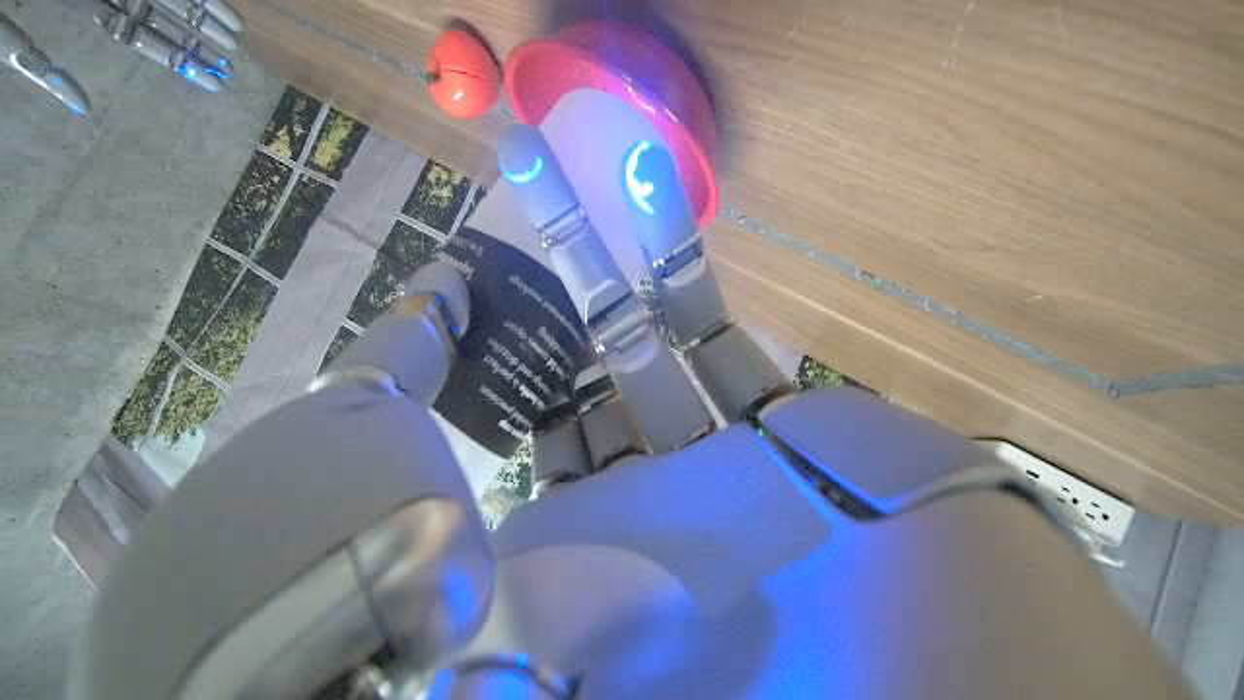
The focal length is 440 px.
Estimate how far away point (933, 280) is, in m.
0.316
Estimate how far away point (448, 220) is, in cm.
74.8
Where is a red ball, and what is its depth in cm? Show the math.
Location: (463, 69)
Endpoints: (430, 91), (493, 55)
Span in pixels = sqrt((493 - 430)^2 + (91 - 55)^2) = 73 px
Physical span: about 5.7 cm
Distance = focal length * physical span / span in pixels = 440 * 5.7 / 73 = 34.4 cm
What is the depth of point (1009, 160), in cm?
20.8
